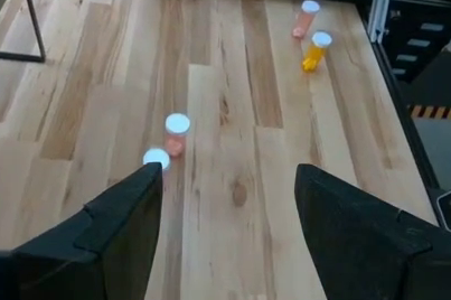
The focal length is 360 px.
the tiny pink medicine bottle seen at (176,121) offset from gripper (L/R): Left by 0.04 m.
forward distance from the fingertips along the approach axis to the tiny pink medicine bottle seen at (176,121): 0.28 m.
